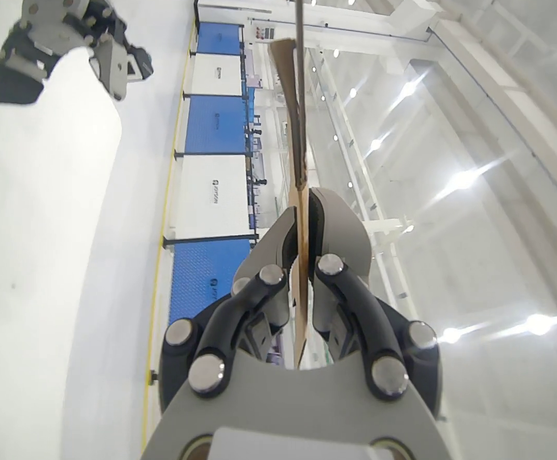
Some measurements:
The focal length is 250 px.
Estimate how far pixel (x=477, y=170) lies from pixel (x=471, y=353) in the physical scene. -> approximately 263.4 cm
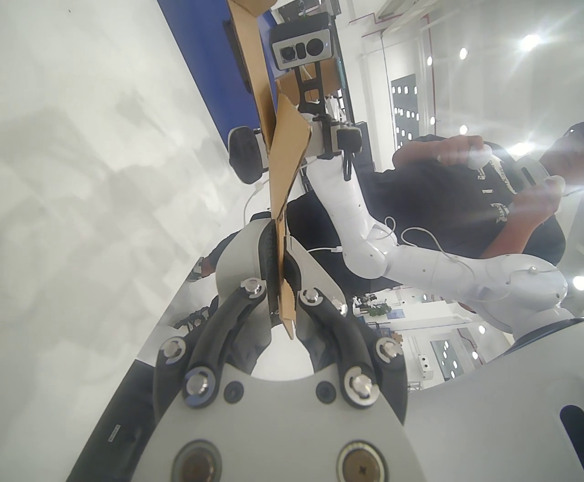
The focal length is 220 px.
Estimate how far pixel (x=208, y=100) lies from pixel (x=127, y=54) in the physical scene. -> approximately 19.9 cm
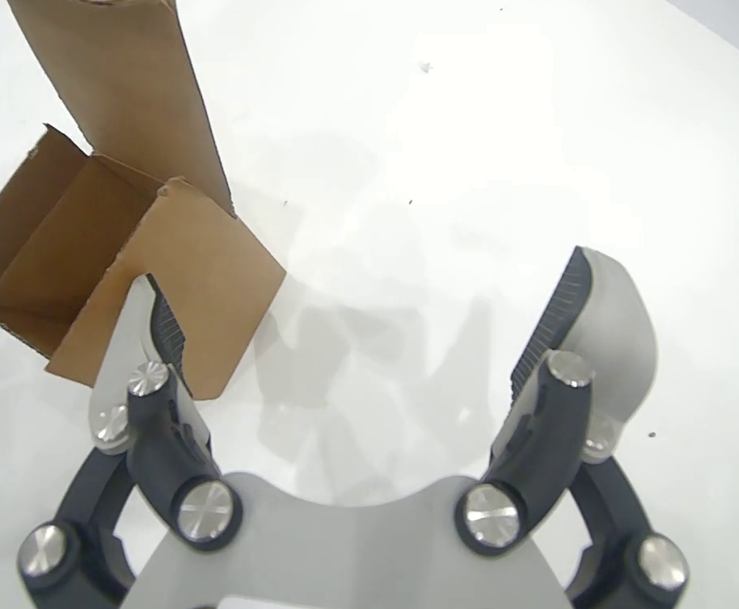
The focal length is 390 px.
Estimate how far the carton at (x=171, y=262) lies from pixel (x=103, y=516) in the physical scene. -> approximately 7.7 cm
